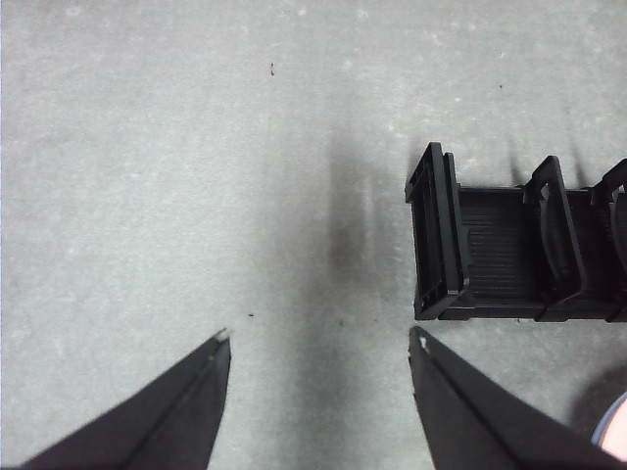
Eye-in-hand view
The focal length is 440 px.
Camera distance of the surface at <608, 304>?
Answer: In camera coordinates, the surface at <608, 304> has a depth of 35.4 centimeters.
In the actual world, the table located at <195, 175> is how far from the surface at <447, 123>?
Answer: Straight-line distance, the table located at <195, 175> to the surface at <447, 123>: 25.0 centimeters.
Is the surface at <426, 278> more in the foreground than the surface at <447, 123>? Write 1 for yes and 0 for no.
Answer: 1
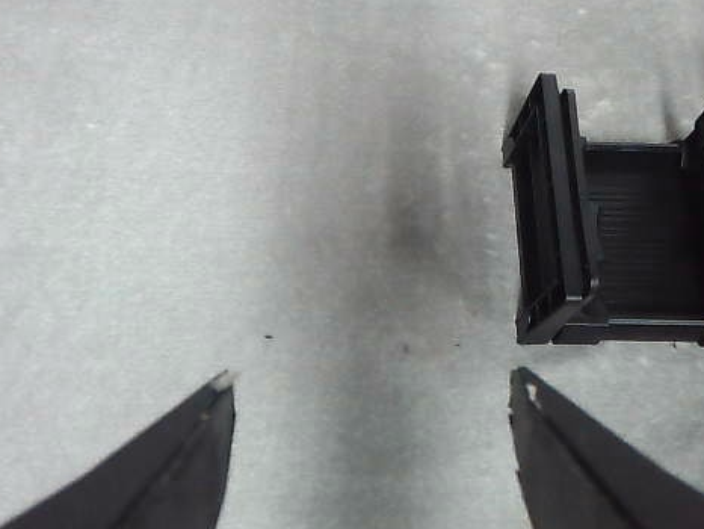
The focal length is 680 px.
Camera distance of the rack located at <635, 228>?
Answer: In camera coordinates, the rack located at <635, 228> has a depth of 39.3 centimeters.
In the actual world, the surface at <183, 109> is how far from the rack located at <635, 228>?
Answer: Straight-line distance, the surface at <183, 109> to the rack located at <635, 228>: 27.7 centimeters.
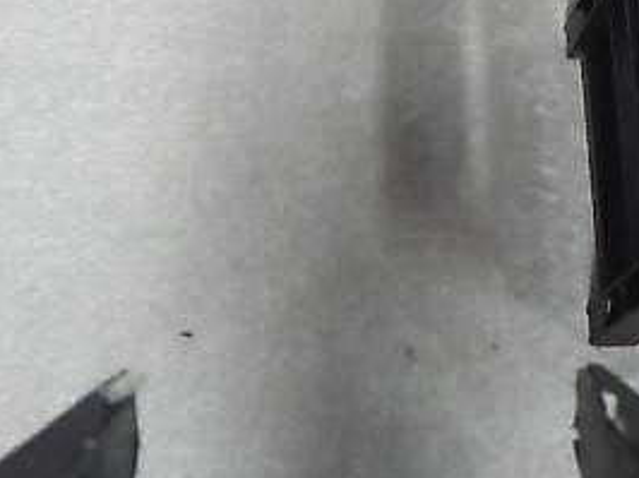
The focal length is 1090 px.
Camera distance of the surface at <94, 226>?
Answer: In camera coordinates, the surface at <94, 226> has a depth of 37.5 centimeters.
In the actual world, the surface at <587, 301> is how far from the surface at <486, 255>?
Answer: Straight-line distance, the surface at <587, 301> to the surface at <486, 255>: 3.7 centimeters.
